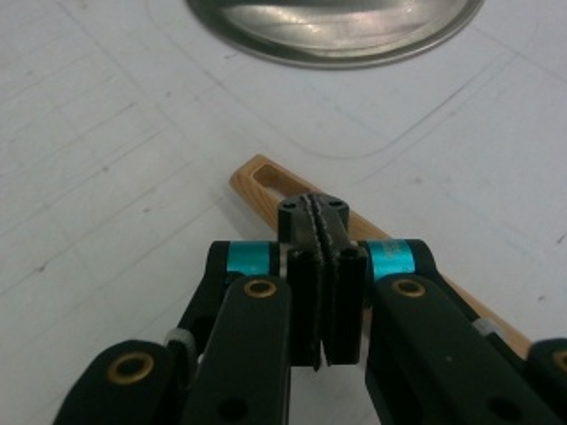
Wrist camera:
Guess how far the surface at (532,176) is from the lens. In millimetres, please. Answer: 135
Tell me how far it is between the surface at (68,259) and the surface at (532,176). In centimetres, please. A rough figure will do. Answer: 16
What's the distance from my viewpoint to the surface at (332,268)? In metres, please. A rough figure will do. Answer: 0.07
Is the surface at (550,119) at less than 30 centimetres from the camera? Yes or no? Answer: Yes.
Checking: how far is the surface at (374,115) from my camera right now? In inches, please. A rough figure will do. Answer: 6
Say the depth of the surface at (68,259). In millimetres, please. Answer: 124
